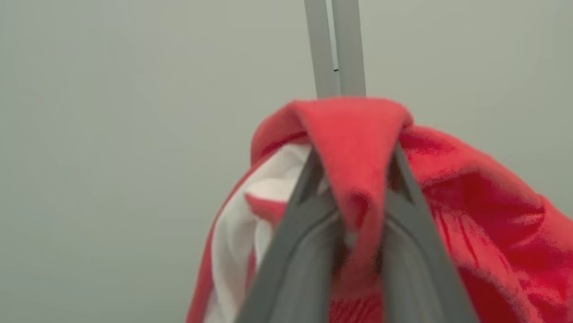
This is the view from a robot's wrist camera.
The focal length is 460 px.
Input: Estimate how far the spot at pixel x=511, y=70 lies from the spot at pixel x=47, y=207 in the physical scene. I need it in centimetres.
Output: 72.5 centimeters
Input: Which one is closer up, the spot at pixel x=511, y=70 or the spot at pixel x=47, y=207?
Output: the spot at pixel x=47, y=207
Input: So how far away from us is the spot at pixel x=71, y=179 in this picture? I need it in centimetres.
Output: 62.3 centimeters
